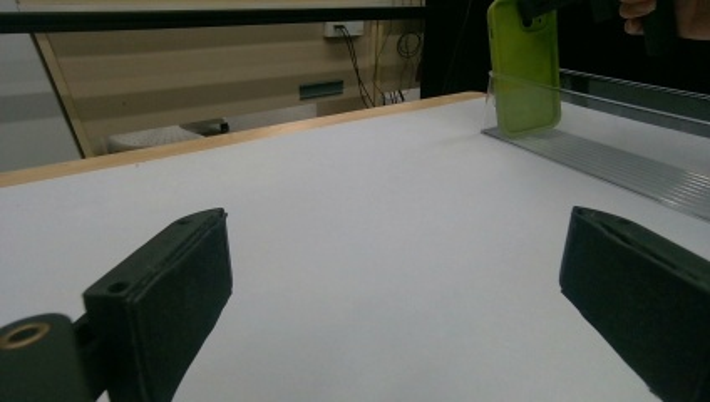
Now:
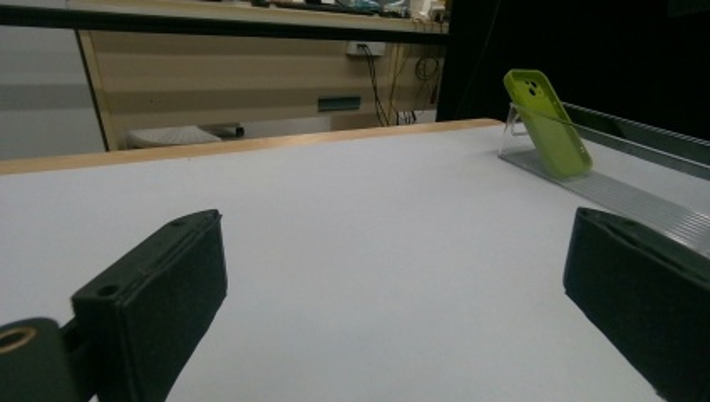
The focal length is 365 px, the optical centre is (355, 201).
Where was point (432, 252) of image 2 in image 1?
[406, 246]
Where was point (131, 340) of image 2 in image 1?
on the gripper
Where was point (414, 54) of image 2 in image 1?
[394, 31]
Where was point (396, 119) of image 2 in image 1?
[382, 100]
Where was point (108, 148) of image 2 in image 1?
[84, 156]
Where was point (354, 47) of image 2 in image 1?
[331, 29]
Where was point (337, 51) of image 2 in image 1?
[314, 34]
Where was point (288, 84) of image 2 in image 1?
[266, 74]
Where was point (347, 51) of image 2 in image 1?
[324, 33]
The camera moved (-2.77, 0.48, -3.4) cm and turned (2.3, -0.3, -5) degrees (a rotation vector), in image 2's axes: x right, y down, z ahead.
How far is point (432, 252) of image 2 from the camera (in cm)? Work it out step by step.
In image 1: (406, 246)
Lens distortion: small
With the camera's turn undone = (406, 246) rotated by (-2.3, 0.3, 5) degrees = (403, 265)
Shift in x = 403 - 432 = -29 px
Pixels from centre = 403 - 355 = 48 px
Depth = (focal length · move right - pixels from centre · move ahead) / shift = (365 · (-2.77) - 48 · (-3.4)) / (-29) = (-1011.05 - (-163.2)) / (-29) = -847.85 / (-29) = 29.2 cm
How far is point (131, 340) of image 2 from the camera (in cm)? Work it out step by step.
In image 1: it moves with the camera, so can't triangulate
Estimated depth ≈ 5.8 cm
